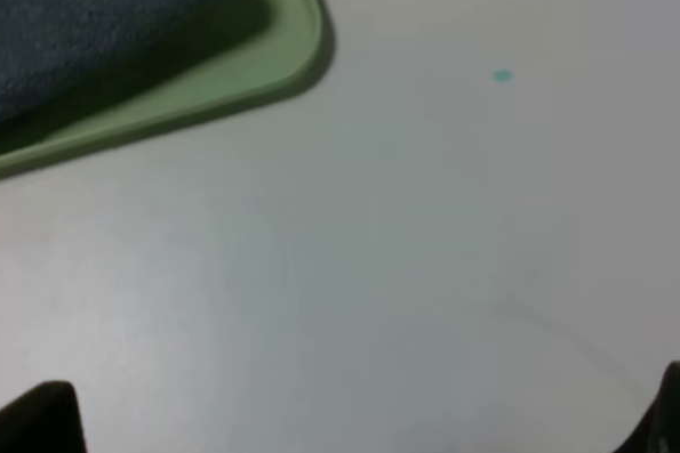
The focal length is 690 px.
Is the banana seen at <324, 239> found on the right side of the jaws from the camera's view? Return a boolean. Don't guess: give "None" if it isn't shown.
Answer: None
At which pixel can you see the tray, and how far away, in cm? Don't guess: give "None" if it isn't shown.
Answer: <274, 69>, 35.7 cm
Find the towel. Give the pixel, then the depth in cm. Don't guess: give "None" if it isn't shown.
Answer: <70, 29>, 32.0 cm
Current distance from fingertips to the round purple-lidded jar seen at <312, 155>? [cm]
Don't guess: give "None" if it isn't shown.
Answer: None
